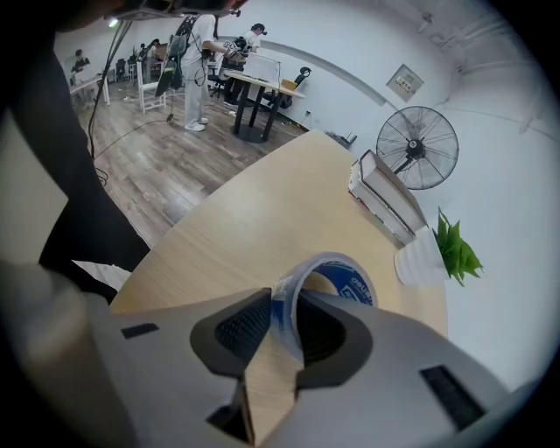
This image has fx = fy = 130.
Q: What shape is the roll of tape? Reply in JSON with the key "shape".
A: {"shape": "ring"}
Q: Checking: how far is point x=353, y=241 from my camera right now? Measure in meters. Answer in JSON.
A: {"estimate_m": 0.211}
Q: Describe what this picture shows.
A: A gripper reaches toward a roll of tape on a wooden table with books and a potted plant, in a room with a large fan and people working in the background.
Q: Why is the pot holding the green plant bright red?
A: The plant's pot is white, not red.
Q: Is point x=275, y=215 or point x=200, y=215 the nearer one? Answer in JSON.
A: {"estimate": "point x=200, y=215"}
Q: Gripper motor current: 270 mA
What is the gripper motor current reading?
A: 270 mA
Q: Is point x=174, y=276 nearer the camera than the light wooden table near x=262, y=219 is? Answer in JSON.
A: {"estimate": true}
